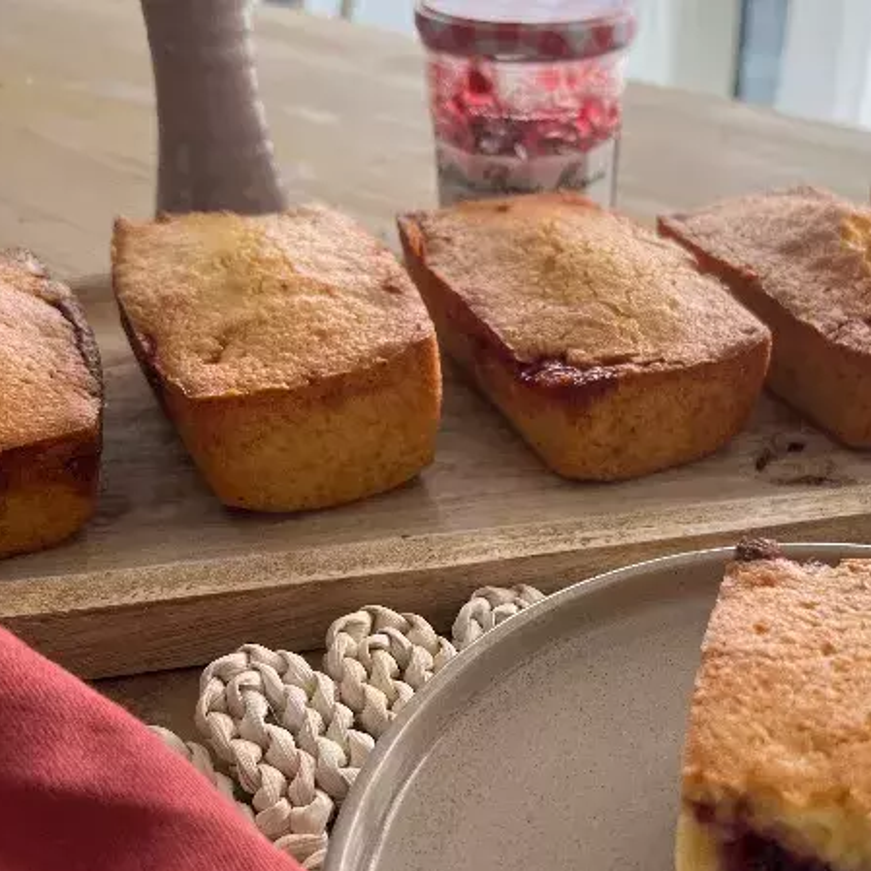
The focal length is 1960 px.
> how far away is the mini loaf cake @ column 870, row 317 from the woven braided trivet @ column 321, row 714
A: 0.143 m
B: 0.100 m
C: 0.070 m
A
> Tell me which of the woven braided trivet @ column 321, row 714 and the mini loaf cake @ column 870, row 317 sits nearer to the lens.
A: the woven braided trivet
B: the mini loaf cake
A
